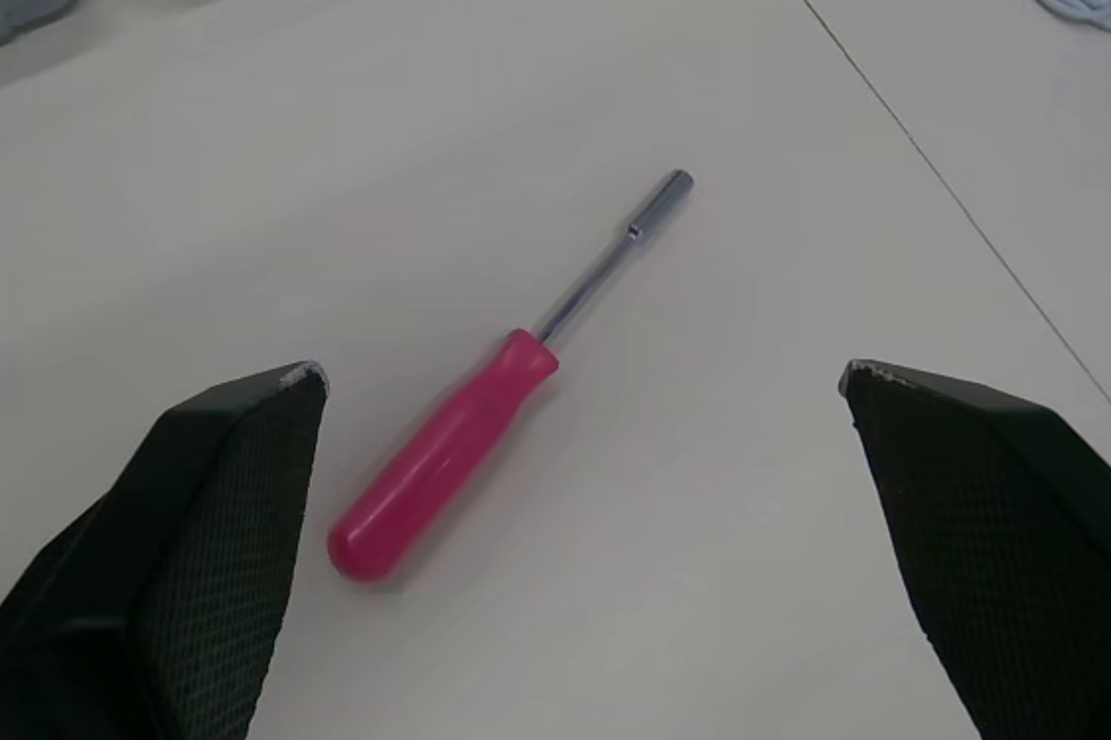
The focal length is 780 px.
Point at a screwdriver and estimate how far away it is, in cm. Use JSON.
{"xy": [368, 541], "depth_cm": 20.4}
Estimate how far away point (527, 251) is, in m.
0.252
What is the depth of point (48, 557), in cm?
6.2
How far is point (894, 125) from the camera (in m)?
0.312
